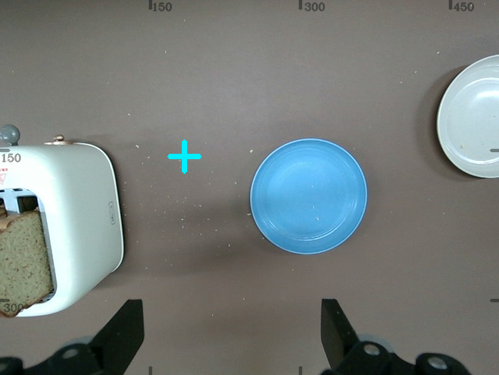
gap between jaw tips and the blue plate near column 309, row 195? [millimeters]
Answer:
Around 385 millimetres, I'd say.
